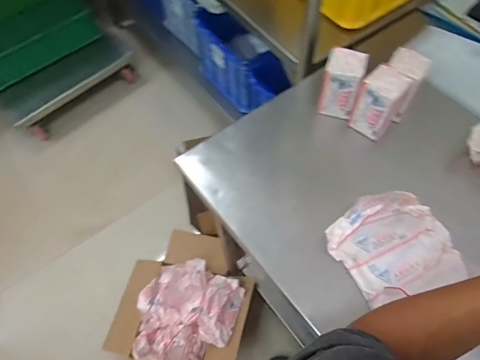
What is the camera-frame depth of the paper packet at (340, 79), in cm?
73.2
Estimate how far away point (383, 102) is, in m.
0.689
